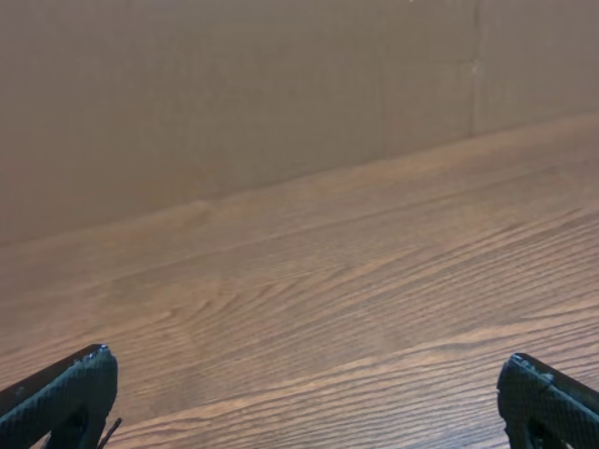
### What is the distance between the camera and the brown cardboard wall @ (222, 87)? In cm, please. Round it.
55 centimeters.

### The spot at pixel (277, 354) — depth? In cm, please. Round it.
33 centimeters.

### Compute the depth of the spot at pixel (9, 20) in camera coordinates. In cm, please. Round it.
47 centimeters.

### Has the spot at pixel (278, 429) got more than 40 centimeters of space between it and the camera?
No.

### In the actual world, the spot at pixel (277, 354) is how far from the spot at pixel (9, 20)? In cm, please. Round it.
49 centimeters.

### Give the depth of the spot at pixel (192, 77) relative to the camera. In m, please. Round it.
0.54 meters.

